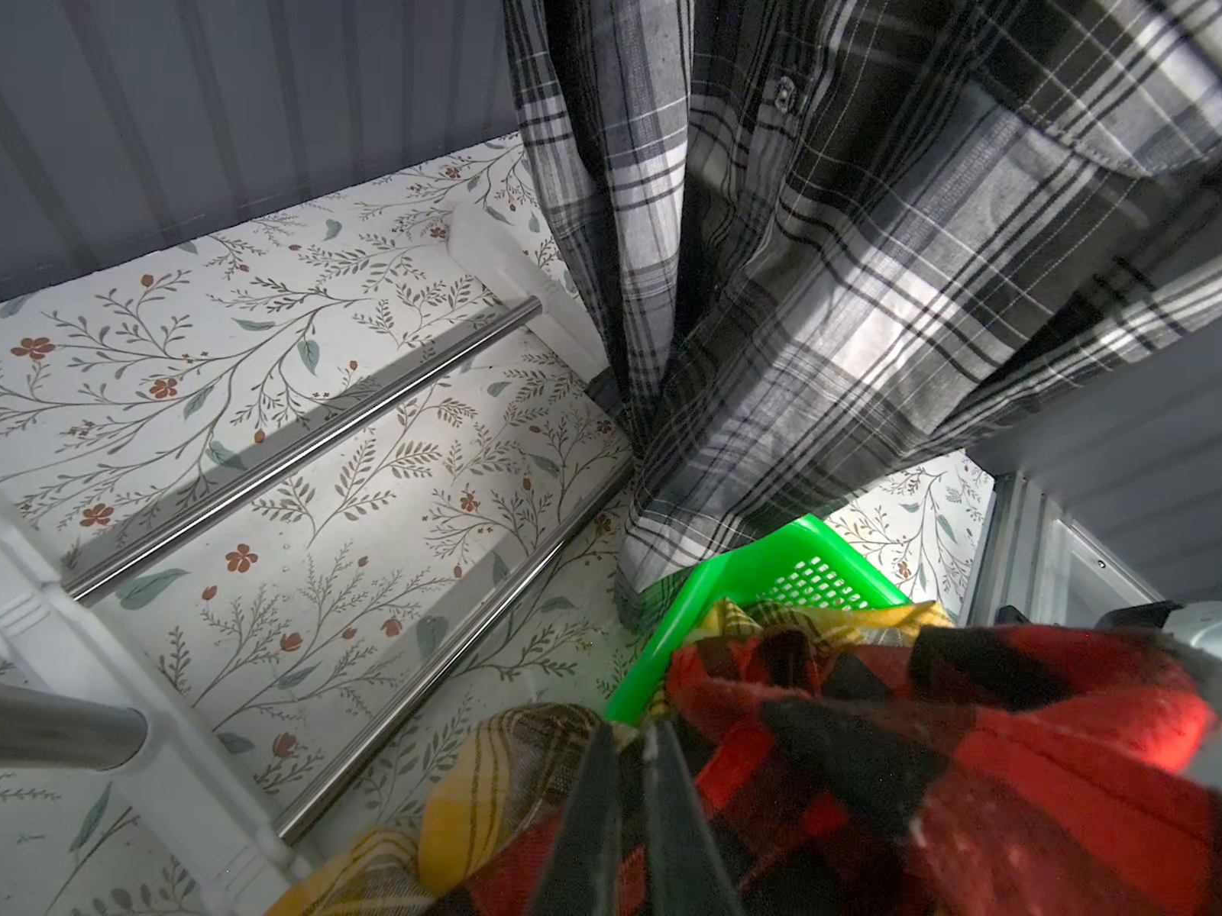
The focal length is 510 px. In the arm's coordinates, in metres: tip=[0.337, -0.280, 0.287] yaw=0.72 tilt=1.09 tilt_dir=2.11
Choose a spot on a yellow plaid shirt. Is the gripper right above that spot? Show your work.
Yellow plaid shirt: at (497, 762)
Going straight down, the gripper lands at: (508, 789)
Offset right in the image ≈ -0.005 m
Offset up in the image ≈ 0.010 m
Image right, in the arm's axes = (cos(yaw), sin(yaw)) = (cos(0.72), sin(0.72)) = (0.752, 0.659)
Image up, in the arm's axes = (-sin(yaw), cos(yaw)) = (-0.659, 0.752)
Move = offset right * image right + offset up * image up = -0.005 * (0.752, 0.659) + 0.010 * (-0.659, 0.752) = (-0.010, 0.004) m
New position = tip + move = (0.337, -0.280) + (-0.010, 0.004) = (0.327, -0.276) m
Length of the move = sqrt((-0.010)^2 + 0.004^2) = 0.011 m
Lined up (within 0.02 m)? 0.011 < 0.02, so yes
